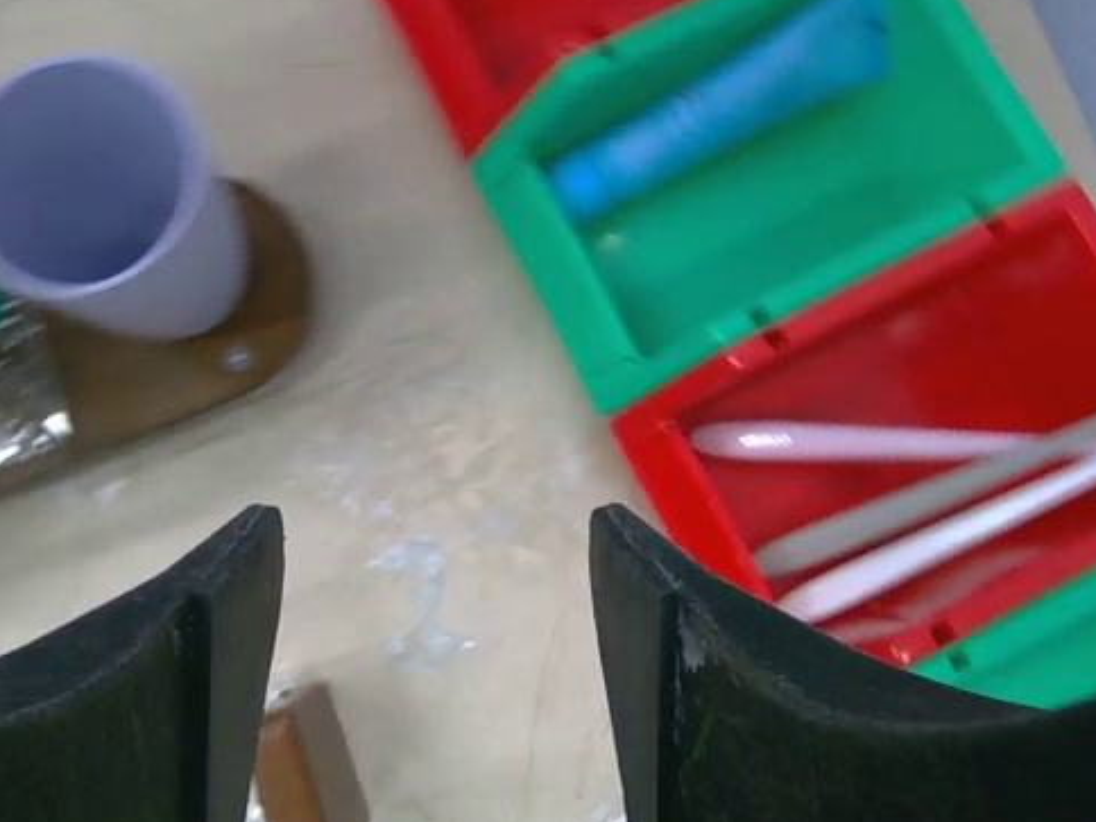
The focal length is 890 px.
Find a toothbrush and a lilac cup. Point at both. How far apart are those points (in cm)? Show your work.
Toothbrush: pixel (893, 564), depth ≈ 33.2 cm
Lilac cup: pixel (93, 202), depth ≈ 32.3 cm
Gap across the image ≈ 32.5 cm
Depth gap = 33.2 - 32.3 = 0.9 cm
Straight-line distance = √(gap across the image² + depth gap²) = √(32.5² + 0.9²) = 32.5 cm
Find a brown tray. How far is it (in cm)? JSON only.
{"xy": [127, 386], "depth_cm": 36.6}
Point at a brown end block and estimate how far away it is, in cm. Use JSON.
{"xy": [309, 791], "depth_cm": 29.1}
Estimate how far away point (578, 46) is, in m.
0.326
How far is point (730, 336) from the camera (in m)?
0.308
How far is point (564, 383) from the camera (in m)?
0.387
